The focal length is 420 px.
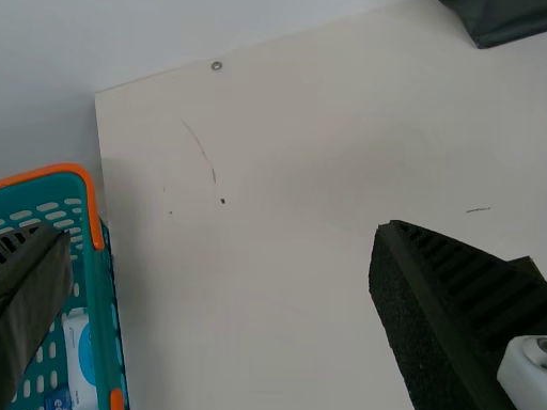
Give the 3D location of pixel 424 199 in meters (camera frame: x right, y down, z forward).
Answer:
(0.153, -0.006, 0.432)

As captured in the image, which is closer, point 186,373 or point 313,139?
point 186,373

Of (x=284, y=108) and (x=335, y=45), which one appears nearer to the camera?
(x=284, y=108)

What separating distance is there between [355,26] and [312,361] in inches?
16.93

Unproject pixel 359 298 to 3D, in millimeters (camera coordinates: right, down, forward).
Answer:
(79, 86, 390)

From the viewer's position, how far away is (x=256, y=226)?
43.3 cm

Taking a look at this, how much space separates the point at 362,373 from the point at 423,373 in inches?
11.73

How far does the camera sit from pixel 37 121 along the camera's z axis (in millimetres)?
549

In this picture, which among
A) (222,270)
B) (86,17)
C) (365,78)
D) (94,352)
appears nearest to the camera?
(94,352)

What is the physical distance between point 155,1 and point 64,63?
138 mm

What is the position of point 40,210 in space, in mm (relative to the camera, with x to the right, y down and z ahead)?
(-272, 7, 468)

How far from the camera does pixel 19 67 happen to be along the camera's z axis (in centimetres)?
47.8

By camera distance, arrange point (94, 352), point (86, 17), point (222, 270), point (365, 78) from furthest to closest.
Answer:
point (365, 78) → point (86, 17) → point (222, 270) → point (94, 352)

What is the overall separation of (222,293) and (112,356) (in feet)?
0.368

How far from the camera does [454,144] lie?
46.0 cm

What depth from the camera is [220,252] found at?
1.386 ft

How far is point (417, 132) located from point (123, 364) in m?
0.386

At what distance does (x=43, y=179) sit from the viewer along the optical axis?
1.417 feet

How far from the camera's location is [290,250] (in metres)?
0.418

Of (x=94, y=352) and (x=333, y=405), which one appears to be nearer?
(x=94, y=352)

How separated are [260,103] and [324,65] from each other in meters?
0.099

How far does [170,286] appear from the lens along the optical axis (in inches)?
16.10

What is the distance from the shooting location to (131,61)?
0.522 meters
